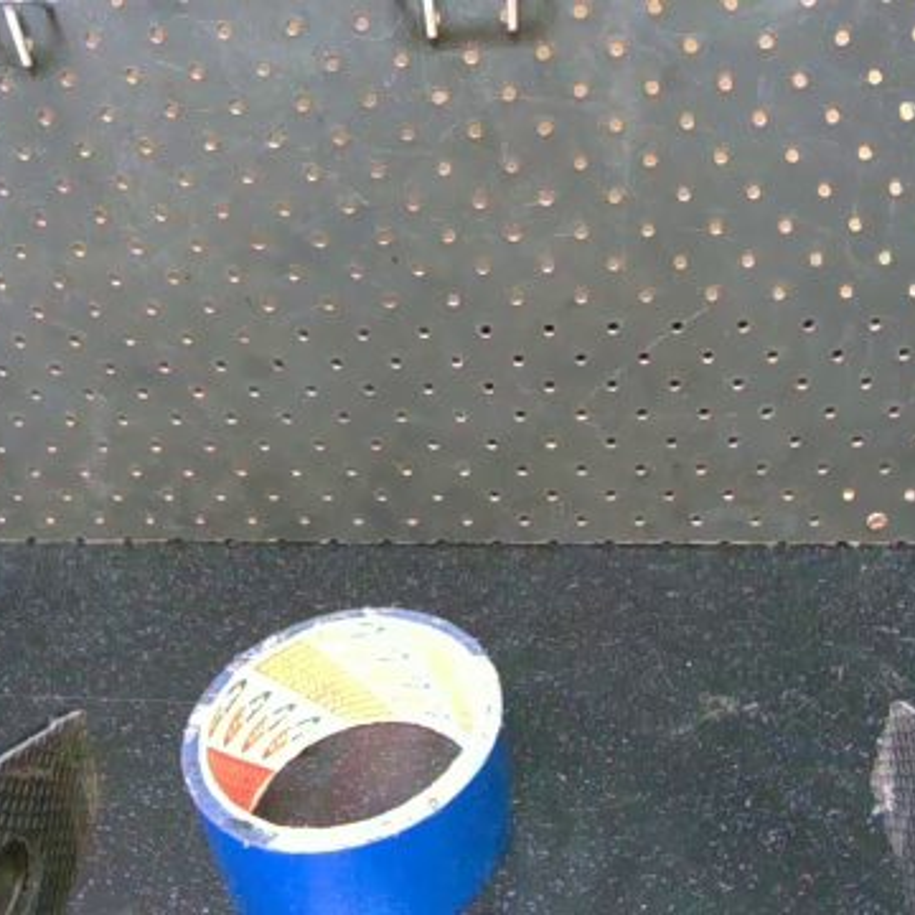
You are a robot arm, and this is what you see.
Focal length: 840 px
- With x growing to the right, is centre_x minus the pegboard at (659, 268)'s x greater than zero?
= no
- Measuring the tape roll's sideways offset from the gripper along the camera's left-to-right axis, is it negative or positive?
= negative
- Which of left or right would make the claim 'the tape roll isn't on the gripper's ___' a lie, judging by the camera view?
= left
